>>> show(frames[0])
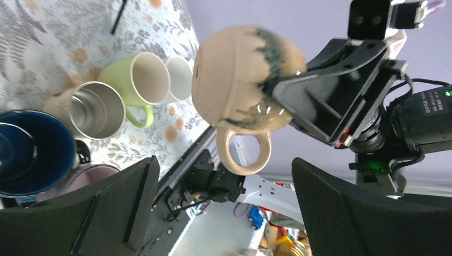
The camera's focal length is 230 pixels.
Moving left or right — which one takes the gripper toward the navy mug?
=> Left
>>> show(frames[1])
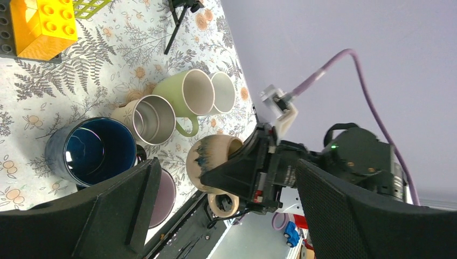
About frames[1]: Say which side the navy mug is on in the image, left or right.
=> Left
